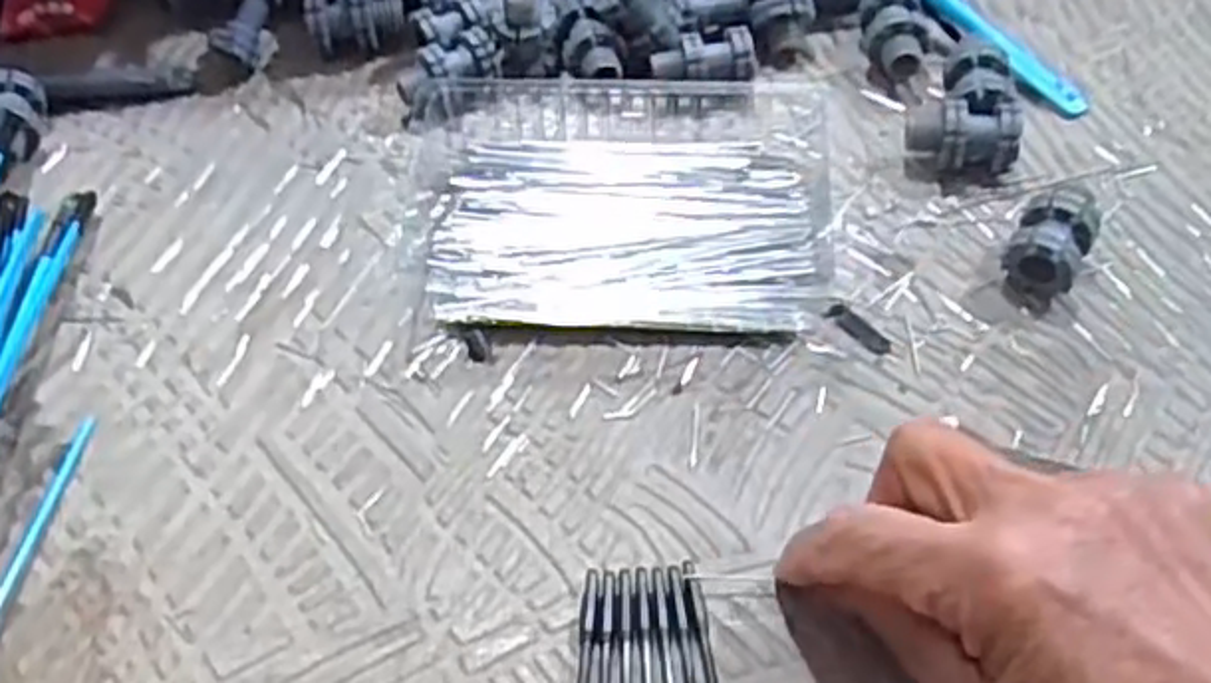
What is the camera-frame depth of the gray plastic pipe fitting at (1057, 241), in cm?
36.5
